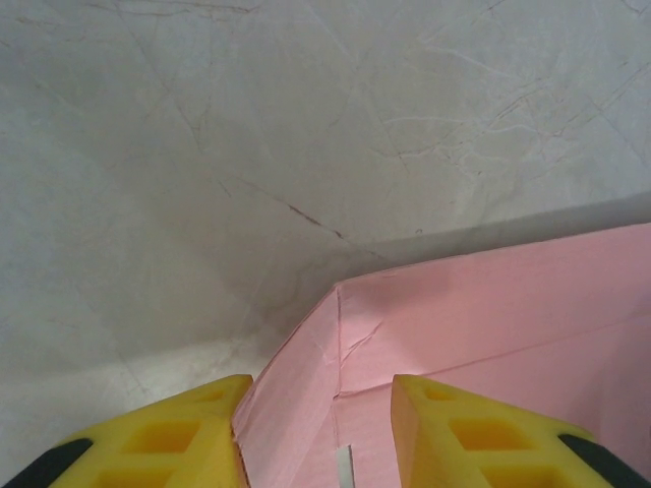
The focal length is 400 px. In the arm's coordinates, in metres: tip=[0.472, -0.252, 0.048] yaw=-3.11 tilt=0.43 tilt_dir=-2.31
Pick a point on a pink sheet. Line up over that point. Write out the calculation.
Pink sheet: pixel (539, 327)
Spot straight below the gripper: (298, 357)
Offset right in the image ~ 0.087 m
Offset up in the image ~ -0.001 m
Image right, in the arm's axes = (cos(yaw), sin(yaw)) = (cos(-3.11), sin(-3.11)) = (-1.000, -0.032)
Image up, in the arm's axes = (-sin(yaw), cos(yaw)) = (0.032, -1.000)
Move = offset right * image right + offset up * image up = 0.087 * (-1.000, -0.032) + (-0.001) * (0.032, -1.000) = (-0.087, -0.002) m
New position = tip + move = (0.472, -0.252) + (-0.087, -0.002) = (0.385, -0.254) m
Length of the move = sqrt((-0.087)**2 + (-0.002)**2) = 0.087 m
Lined up to begin with (within 0.02 m)? 0.087 >= 0.02, so no
